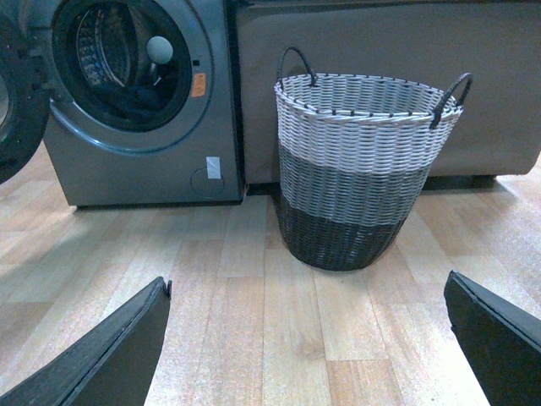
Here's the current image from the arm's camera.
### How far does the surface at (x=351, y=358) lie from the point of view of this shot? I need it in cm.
66.2

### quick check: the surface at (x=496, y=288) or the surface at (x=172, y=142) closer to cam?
surface at (x=496, y=288)

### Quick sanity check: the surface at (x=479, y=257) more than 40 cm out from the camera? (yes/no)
yes

